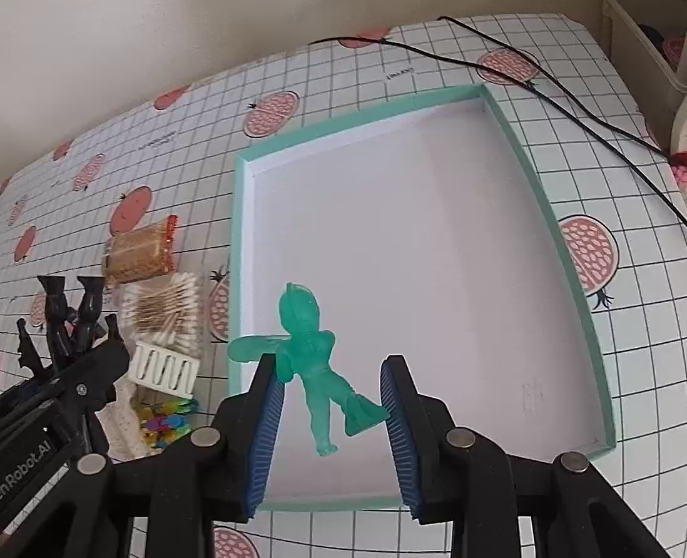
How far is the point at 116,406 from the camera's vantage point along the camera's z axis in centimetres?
23.2

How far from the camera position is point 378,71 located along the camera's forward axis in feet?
1.207

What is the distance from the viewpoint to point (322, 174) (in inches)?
12.81

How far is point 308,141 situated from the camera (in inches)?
12.93

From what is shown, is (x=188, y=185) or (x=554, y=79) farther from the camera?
(x=188, y=185)

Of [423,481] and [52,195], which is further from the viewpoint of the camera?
[52,195]

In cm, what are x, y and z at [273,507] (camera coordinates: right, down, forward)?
(-4.2, 14.4, 20.9)

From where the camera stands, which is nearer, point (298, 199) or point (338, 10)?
point (298, 199)

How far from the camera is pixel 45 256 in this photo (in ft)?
1.430

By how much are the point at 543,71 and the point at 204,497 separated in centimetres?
40.1

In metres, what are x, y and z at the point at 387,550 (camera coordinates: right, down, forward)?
(0.030, 0.172, 0.200)

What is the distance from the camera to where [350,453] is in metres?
0.232

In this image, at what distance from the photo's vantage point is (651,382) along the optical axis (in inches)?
7.40

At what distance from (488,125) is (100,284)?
12.09 inches

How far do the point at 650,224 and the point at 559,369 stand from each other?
140 millimetres

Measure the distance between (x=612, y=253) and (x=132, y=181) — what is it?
0.510 m

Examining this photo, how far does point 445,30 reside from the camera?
1.206 feet

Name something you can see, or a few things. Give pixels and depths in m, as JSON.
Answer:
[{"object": "mint-rimmed tray", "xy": [446, 271], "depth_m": 0.260}, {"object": "toothpick pack", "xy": [140, 248], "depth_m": 0.314}]
